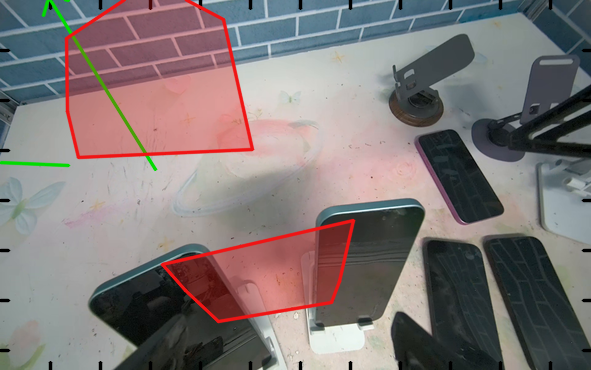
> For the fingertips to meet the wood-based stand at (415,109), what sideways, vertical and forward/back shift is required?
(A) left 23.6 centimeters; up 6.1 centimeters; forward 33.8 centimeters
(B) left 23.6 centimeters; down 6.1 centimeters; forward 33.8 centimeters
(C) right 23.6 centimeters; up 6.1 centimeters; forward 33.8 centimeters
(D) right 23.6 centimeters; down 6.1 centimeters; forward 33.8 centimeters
(C)
